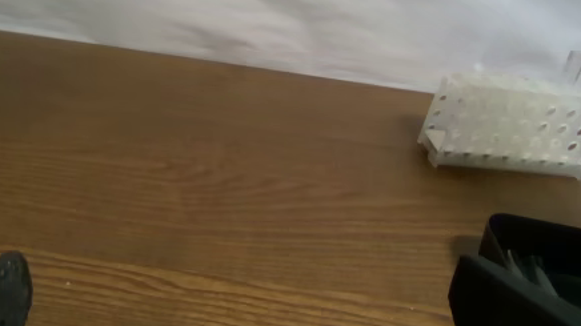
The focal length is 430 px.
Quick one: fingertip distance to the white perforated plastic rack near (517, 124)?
Roughly 445 mm

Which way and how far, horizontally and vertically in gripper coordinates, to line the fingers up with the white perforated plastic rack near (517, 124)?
Right by 276 mm, down by 122 mm

